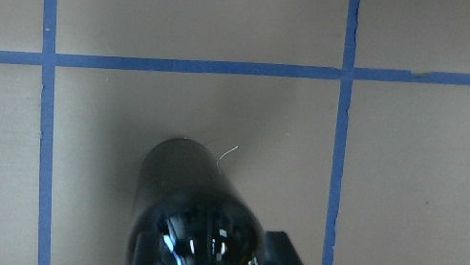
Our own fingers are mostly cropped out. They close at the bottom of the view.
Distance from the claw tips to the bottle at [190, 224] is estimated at 1.4in.
